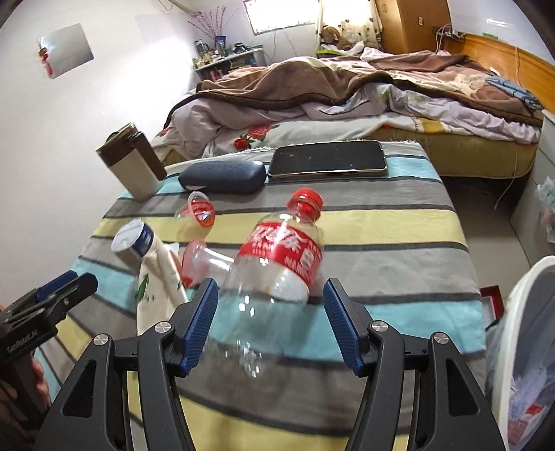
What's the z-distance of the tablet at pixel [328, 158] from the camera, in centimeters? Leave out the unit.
28.2

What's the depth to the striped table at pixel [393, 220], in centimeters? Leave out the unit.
19.8

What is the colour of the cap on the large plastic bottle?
Red

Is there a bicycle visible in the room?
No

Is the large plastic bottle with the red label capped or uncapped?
The large plastic bottle is capped.

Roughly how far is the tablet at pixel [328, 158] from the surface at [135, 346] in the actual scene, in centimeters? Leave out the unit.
28.4

